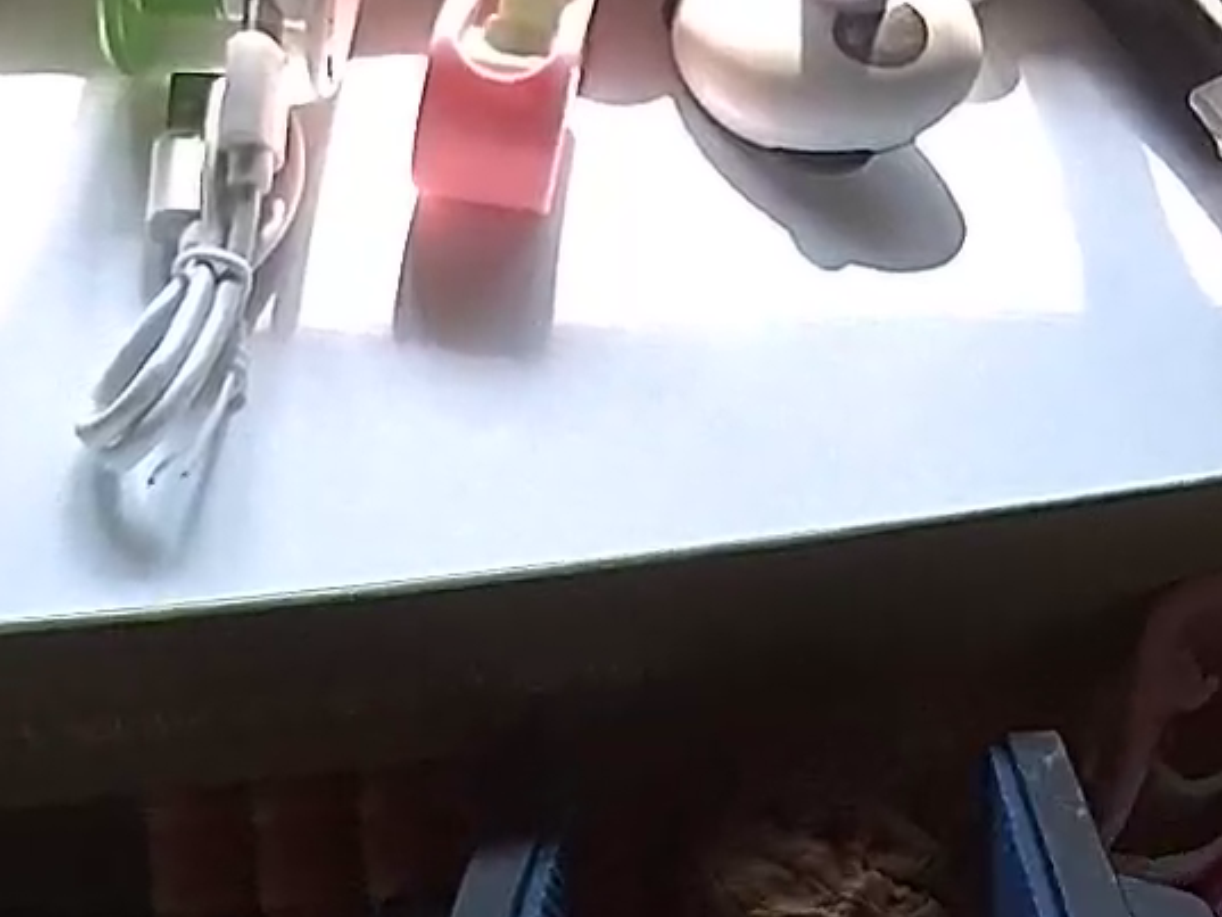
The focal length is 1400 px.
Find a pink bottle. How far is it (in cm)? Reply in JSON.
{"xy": [499, 87], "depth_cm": 15.7}
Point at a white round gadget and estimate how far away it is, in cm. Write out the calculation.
Location: (827, 26)
Opposite edges: (670, 28), (979, 28)
Size in the image = 979 - 670 = 309 px
Physical size: about 4.3 cm
Depth = focal length * physical size / size in the image = 1400 * 4.3 / 309 = 19.5 cm
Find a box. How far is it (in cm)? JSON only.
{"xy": [979, 385], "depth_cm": 17.5}
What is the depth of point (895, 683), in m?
0.139
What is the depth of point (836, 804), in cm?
12.1
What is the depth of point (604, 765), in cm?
13.0
